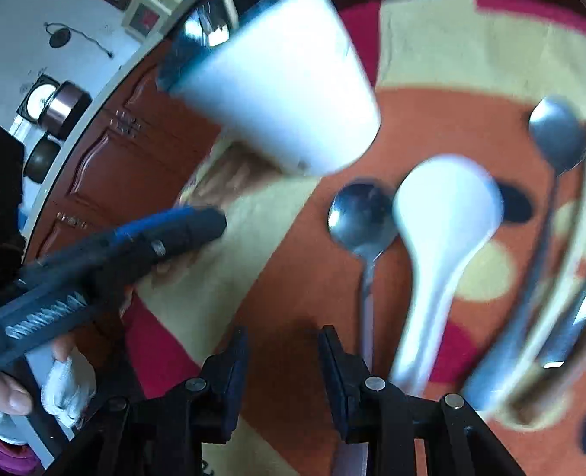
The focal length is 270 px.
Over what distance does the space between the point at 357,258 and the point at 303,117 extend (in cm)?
7.9

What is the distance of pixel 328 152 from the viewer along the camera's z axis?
153mm

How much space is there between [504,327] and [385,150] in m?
0.124

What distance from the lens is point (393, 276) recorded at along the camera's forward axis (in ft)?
0.395

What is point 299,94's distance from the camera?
118 mm

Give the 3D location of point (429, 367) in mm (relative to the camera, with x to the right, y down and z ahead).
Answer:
(57, 50, 89)

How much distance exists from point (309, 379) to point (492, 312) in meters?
0.092

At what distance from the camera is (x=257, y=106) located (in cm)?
11.8

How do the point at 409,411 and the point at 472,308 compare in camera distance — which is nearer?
the point at 409,411

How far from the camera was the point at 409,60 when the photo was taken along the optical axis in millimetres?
162

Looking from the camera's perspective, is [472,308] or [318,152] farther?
[318,152]

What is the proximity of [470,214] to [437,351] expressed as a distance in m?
0.062

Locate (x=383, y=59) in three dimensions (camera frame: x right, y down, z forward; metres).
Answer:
(0.076, -0.152, 0.178)

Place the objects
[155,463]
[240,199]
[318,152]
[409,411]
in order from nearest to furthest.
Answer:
[155,463], [409,411], [318,152], [240,199]

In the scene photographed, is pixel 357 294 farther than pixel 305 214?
No

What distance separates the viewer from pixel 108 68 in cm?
82.4

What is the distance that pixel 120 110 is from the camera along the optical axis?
82.0cm

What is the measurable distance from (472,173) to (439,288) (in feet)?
0.202

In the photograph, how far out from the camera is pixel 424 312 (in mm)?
98

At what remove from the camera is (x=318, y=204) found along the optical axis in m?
0.171

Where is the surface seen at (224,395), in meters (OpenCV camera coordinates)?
(-0.020, 0.047, 0.068)

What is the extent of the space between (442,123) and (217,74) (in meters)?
0.133

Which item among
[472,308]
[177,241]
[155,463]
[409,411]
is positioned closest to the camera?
[155,463]
